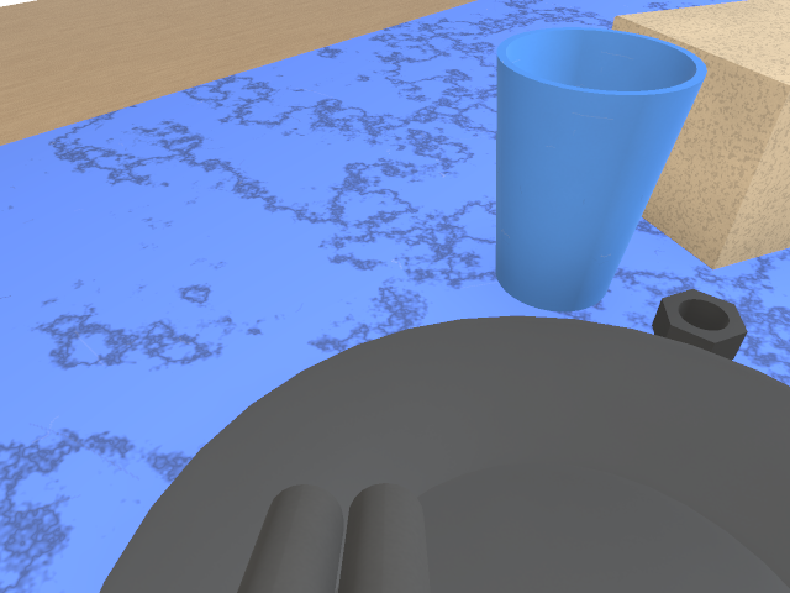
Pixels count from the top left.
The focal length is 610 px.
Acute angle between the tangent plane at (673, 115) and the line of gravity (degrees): 7
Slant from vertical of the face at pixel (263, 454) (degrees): 67
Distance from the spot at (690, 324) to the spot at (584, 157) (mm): 86
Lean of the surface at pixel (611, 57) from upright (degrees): 7
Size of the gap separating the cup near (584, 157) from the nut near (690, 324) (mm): 20
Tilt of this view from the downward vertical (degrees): 51
